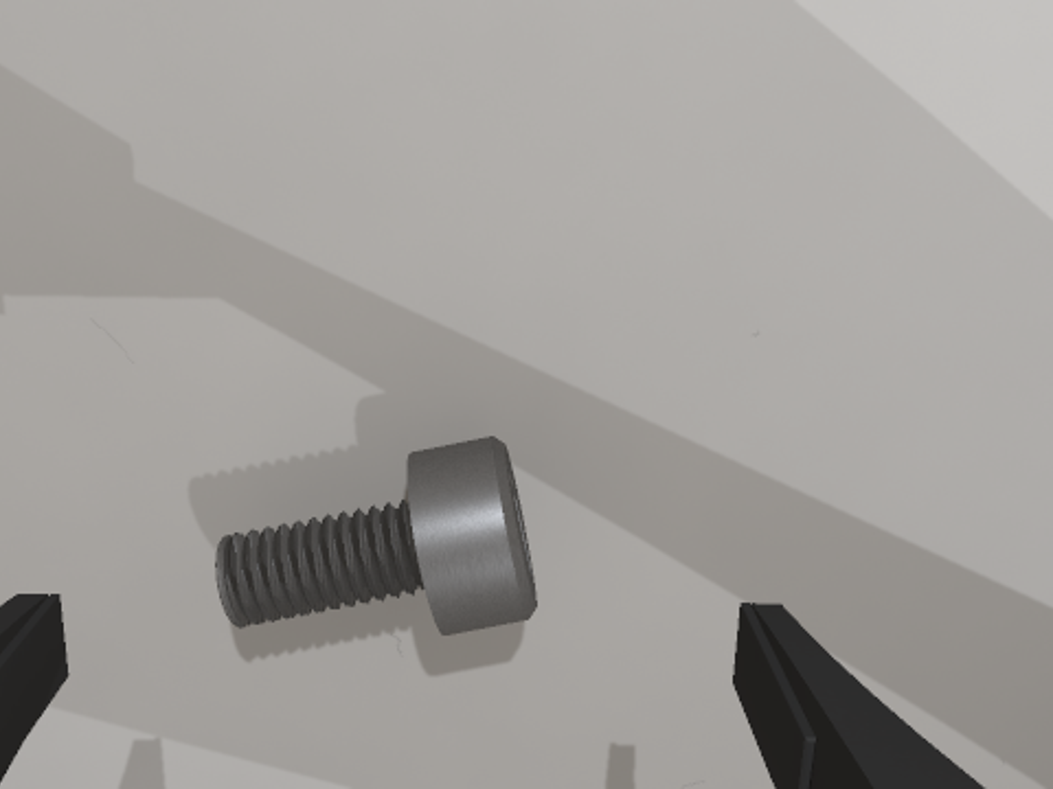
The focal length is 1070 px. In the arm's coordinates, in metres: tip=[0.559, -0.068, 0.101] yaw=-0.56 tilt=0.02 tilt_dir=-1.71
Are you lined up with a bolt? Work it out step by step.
Bolt: at (382, 551)
Going straight down, the gripper lands at: (429, 421)
Offset right in the picture ≈ -0.009 m
Offset up in the picture ≈ -0.018 m
Picture right, in the arm's axes = (cos(yaw), sin(yaw)) = (cos(-0.56), sin(-0.56)) = (0.847, -0.531)
Picture up, in the arm's axes = (-sin(yaw), cos(yaw)) = (0.531, 0.847)
Move = offset right * picture right + offset up * picture up = -0.009 * (0.847, -0.531) + (-0.018) * (0.531, 0.847) = (-0.017, -0.010) m
Target = tip + move = (0.559, -0.068) + (-0.017, -0.010) = (0.542, -0.078) m
Distance to move = sqrt((-0.017)^2 + (-0.010)^2) = 0.01972 m
Lined up (within 0.02 m)? 0.01972 < 0.02, so yes
